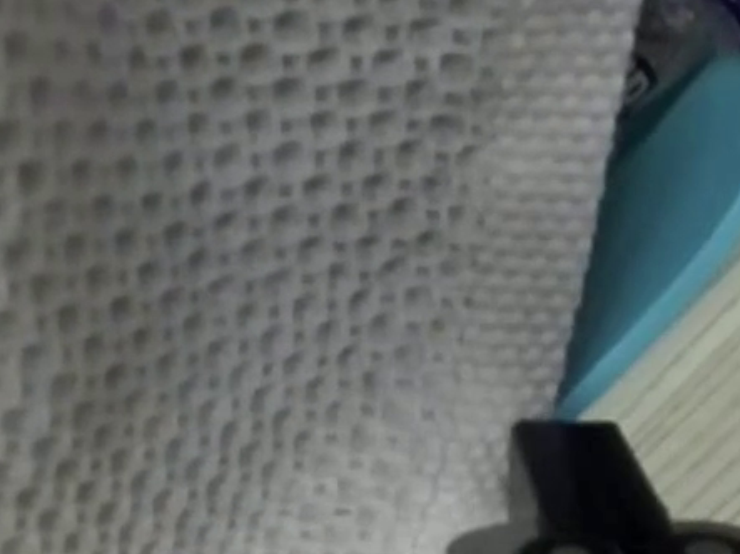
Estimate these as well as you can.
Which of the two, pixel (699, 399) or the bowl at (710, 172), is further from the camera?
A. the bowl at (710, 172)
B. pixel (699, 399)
B.
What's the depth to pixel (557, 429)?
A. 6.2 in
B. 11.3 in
A.
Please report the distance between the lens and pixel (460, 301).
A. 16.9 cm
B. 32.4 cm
A.
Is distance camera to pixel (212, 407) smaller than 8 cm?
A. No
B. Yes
A.
